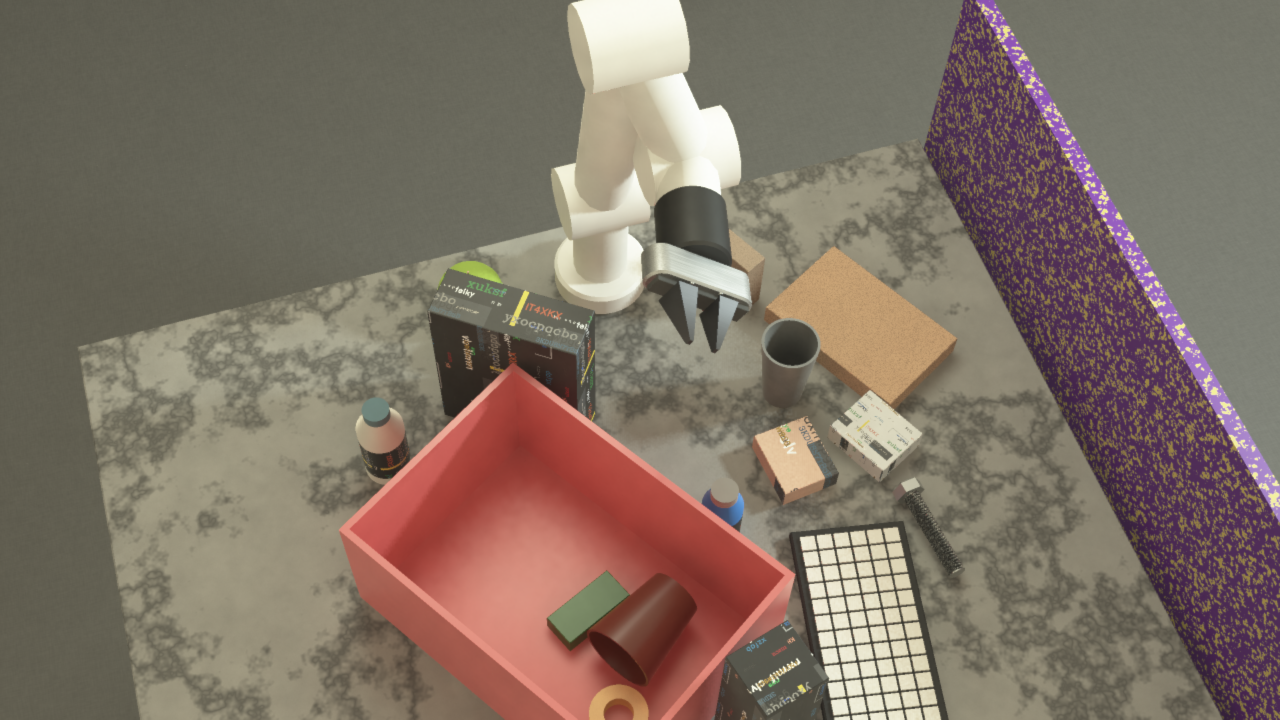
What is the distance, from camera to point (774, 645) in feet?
5.029

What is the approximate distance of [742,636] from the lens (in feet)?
5.152

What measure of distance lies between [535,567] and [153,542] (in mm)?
427

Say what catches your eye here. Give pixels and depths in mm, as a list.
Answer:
- block (586, 610): 1732 mm
- bottle (382, 440): 1757 mm

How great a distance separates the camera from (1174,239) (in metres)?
2.938

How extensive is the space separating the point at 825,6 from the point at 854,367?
4.962 feet

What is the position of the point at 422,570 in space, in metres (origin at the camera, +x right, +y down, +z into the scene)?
(-0.240, 0.233, 1.779)

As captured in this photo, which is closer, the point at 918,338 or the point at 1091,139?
the point at 918,338

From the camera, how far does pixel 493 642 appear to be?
1737 mm

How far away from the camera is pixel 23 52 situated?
3116 mm

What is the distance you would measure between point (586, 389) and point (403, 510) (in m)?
0.244

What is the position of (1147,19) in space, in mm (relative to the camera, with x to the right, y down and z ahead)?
(1016, -682, 3222)

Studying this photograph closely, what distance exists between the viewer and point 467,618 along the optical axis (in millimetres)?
1751

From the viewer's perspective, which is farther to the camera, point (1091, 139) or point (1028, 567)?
point (1091, 139)

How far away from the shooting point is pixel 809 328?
6.012 feet

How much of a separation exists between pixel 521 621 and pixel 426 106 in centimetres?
154.9

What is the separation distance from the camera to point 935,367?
1928 mm

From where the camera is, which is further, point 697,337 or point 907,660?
point 697,337
